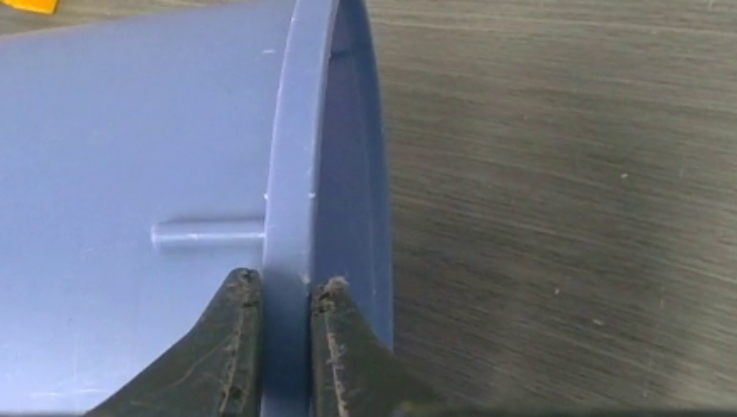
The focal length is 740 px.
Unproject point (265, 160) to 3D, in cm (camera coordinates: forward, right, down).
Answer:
(15.9, -2.3, -1.1)

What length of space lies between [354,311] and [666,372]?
22.8 centimetres

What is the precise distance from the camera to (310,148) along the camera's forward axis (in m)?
0.152

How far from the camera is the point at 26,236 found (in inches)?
6.50

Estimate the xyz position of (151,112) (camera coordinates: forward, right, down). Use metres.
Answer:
(0.173, -0.053, -0.023)

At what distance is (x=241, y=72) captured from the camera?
17.4 cm

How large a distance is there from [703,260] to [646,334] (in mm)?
38

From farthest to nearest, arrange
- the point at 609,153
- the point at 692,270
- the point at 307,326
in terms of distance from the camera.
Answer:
the point at 609,153 → the point at 692,270 → the point at 307,326

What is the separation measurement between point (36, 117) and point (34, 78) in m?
0.016

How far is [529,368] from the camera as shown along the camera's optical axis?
335mm

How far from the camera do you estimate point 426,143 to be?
1.251 feet

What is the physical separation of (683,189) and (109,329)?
248 mm

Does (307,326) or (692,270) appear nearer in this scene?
(307,326)

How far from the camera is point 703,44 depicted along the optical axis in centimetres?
32.0

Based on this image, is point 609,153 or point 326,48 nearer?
point 326,48

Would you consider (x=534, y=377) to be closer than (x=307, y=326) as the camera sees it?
No

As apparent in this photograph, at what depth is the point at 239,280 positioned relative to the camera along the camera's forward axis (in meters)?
0.139

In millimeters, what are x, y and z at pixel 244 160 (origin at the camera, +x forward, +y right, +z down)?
(161, -28, -11)

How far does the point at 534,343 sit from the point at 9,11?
0.531 meters

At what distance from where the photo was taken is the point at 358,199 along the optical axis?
28.6 centimetres

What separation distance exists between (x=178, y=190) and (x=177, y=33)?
0.175ft

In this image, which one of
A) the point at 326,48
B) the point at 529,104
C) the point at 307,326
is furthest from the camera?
the point at 529,104

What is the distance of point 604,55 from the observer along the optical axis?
0.341 meters
